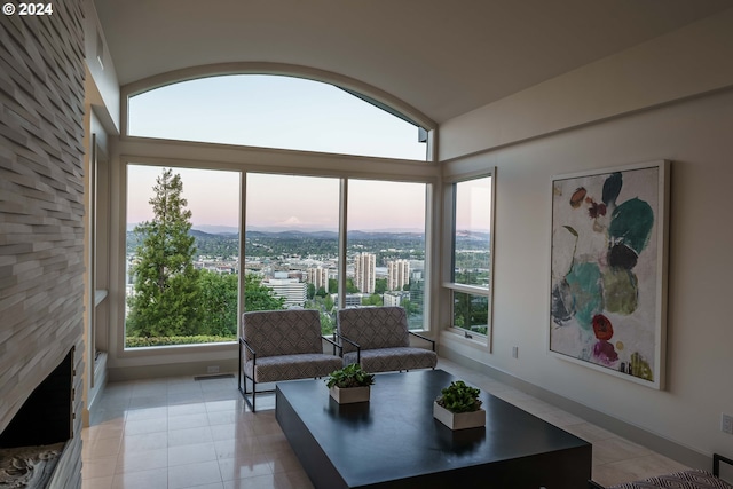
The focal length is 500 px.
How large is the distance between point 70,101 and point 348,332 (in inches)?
145

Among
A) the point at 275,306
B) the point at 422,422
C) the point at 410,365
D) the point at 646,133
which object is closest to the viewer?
the point at 422,422

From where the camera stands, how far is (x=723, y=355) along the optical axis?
11.2 ft

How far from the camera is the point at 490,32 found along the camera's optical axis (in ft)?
14.4

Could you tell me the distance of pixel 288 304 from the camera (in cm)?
621

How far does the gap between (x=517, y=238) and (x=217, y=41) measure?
368cm

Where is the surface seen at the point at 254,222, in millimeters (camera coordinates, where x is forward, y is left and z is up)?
(6004, 1329, 259)

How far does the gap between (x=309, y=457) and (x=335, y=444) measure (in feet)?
0.95

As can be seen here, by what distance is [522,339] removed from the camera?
5301 millimetres

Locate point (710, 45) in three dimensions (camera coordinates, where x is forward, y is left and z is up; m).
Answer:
(3.38, -2.30, 1.33)

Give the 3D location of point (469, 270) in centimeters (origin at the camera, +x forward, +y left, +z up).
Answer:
(642, -130, -34)

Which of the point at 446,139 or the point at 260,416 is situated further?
the point at 446,139

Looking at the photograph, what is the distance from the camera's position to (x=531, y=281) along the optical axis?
5.18 m

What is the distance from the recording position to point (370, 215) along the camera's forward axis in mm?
6617

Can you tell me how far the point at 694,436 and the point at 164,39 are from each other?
5456 millimetres

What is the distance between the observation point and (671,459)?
12.2 ft

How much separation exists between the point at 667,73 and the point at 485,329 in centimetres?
337

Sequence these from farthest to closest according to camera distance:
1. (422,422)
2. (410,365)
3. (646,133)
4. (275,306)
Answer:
(275,306) → (410,365) → (646,133) → (422,422)

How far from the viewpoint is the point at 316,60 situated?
5688mm

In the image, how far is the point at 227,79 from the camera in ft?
19.2

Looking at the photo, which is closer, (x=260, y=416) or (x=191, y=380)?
(x=260, y=416)

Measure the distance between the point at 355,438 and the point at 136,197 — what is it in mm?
3847

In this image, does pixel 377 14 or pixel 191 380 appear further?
pixel 191 380
